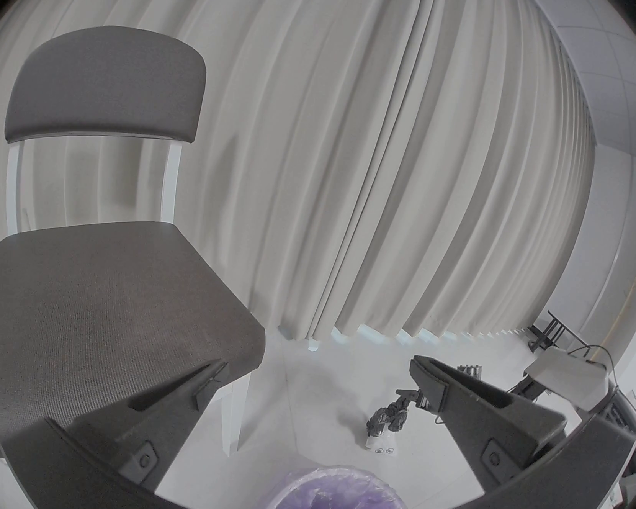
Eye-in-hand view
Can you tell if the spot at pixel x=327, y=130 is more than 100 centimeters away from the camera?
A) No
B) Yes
A)
